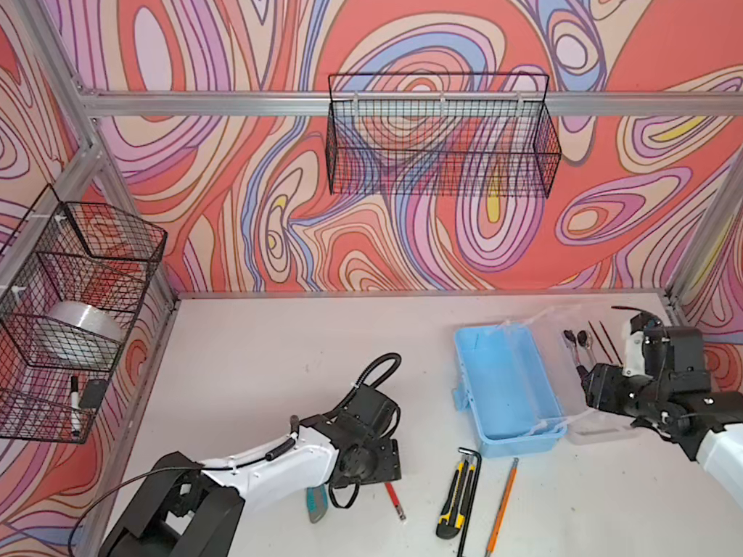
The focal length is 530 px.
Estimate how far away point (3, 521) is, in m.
0.75
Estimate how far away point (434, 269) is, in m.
1.24
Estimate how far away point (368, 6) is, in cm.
83.2
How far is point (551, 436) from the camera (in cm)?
92.9
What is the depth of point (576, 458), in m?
0.98
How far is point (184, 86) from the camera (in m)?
0.91
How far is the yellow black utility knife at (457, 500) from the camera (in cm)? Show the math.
Real size ~ 13.8 cm
Edges: (446, 539), (468, 462)
Apparent size = sqrt((468 - 446)**2 + (539 - 462)**2) = 80 px
Depth = focal length * real size / apparent size = 530 * 13.8 / 80 = 91.4 cm
